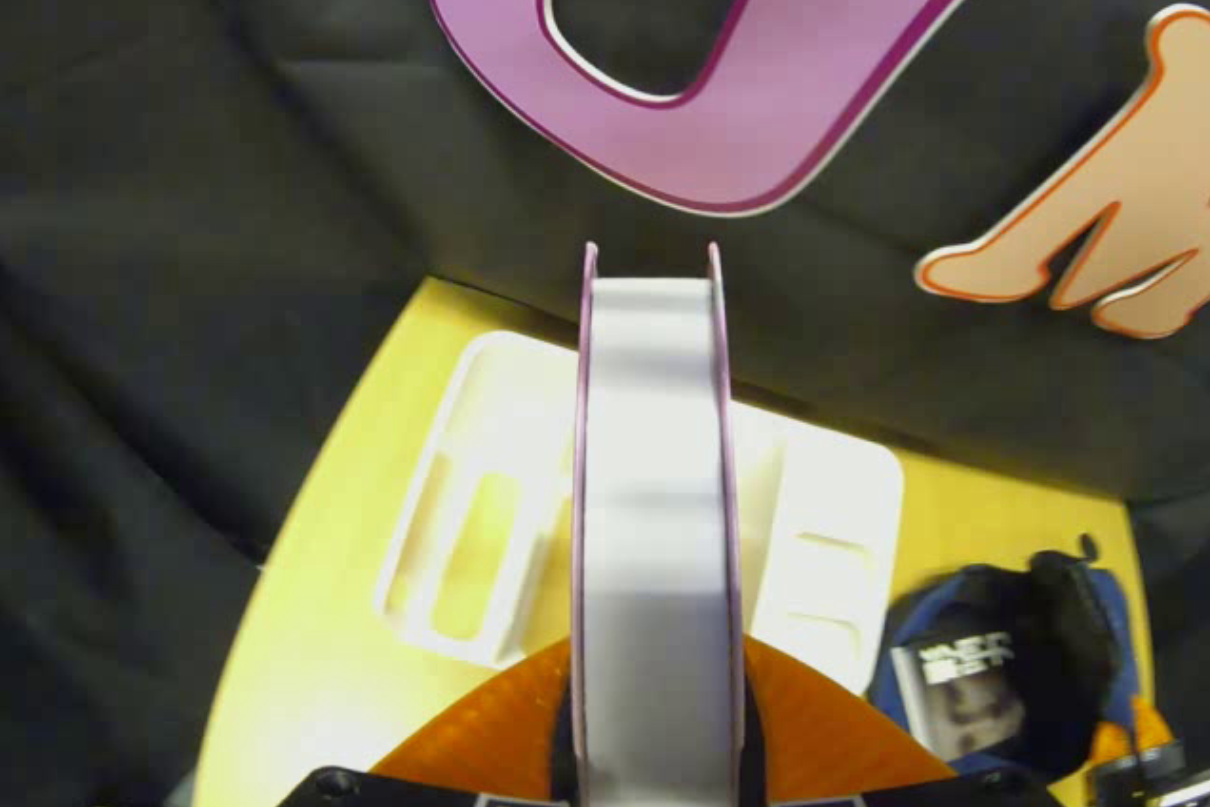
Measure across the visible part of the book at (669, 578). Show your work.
Real span: about 3.3 cm
Opposite edges: (572, 582), (739, 576)
Apparent span = sqrt((739 - 572)^2 + (582 - 576)^2) = 167 px
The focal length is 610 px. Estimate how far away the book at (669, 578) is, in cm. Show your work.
Distance from the camera = focal length * real span / apparent span = 610 * 3.3 / 167 = 12.1 cm
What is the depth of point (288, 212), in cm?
39.6
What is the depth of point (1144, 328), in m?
0.400
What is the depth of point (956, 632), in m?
0.543
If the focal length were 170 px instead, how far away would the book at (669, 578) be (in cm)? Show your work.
Distance from the camera = focal length * real span / apparent span = 170 * 3.3 / 167 = 3.4 cm
